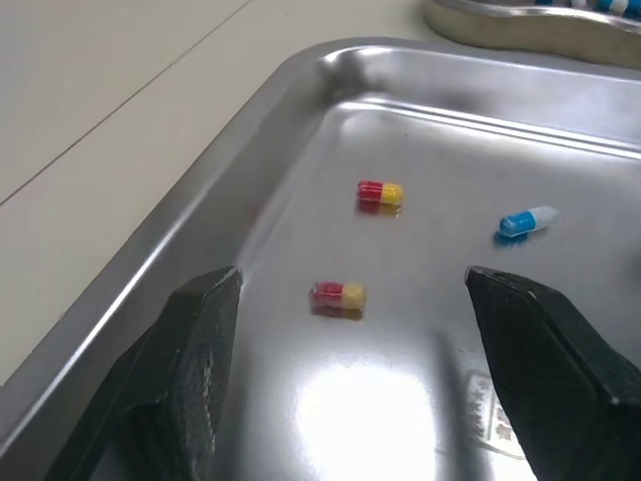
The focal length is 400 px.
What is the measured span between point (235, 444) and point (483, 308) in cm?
7.1

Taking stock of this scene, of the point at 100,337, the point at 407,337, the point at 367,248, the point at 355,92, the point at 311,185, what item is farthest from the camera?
the point at 355,92

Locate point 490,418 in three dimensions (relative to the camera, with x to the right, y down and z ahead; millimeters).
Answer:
(43, 46, 102)

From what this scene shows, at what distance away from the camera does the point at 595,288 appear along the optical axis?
127 mm

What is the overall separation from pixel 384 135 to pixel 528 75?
2.65 inches

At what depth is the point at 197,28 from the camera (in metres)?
0.262

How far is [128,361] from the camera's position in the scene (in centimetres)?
6.1

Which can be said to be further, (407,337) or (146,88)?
(146,88)

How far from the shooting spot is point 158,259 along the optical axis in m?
0.111

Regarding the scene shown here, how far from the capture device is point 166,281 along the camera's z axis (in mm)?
114

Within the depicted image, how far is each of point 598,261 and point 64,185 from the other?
0.683 feet

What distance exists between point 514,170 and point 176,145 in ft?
0.487

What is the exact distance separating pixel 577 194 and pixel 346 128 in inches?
3.98

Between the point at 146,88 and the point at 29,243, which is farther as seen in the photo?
the point at 146,88

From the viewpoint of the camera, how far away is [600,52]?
0.673 ft

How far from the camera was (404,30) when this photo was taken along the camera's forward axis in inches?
9.54

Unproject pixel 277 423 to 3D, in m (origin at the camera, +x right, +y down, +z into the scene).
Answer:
(-0.012, 0.047, 0.102)

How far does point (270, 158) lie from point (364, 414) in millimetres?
100

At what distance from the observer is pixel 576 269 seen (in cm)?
13.2

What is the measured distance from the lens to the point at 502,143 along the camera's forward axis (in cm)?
17.6

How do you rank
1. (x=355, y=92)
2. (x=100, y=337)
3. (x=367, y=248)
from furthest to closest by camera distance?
(x=355, y=92) > (x=367, y=248) > (x=100, y=337)

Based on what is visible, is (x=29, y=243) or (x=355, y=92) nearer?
(x=29, y=243)

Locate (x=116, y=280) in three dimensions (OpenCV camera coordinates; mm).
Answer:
(-56, 10, 105)
